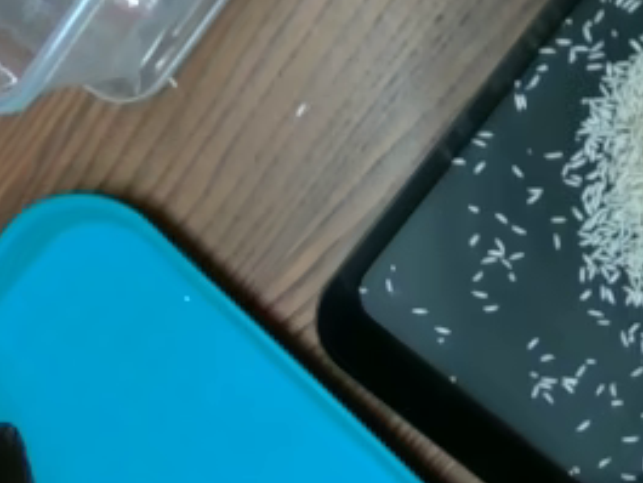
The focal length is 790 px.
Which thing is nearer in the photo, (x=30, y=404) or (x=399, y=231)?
(x=399, y=231)

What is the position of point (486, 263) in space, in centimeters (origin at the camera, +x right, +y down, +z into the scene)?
(7.2, 0.9, 33.6)

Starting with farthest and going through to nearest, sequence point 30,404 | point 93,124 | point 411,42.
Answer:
point 30,404 > point 93,124 > point 411,42

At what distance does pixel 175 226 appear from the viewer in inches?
14.49

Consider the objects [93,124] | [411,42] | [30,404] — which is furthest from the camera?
[30,404]

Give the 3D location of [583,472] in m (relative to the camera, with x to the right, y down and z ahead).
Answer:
(0.117, 0.102, 0.346)

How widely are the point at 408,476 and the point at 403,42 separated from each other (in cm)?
19.0

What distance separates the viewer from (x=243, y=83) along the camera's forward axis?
347mm

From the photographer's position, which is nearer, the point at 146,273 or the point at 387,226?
the point at 387,226

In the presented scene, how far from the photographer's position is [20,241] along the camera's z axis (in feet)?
1.236

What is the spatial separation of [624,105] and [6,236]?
0.279 meters

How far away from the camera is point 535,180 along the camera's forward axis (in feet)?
1.063

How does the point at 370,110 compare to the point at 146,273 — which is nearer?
the point at 370,110

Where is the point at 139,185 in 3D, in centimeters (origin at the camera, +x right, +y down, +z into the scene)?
(-8.2, -2.6, 36.8)

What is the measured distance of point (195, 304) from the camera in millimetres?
370

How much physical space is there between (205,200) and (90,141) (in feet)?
0.195

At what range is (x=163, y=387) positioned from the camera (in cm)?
38.3

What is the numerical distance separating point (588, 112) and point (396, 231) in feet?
0.313

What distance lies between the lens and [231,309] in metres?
0.358

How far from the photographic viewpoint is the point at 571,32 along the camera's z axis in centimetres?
30.8

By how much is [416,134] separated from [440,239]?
0.152 ft

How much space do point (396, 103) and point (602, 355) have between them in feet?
0.461

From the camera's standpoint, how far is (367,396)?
0.361 metres
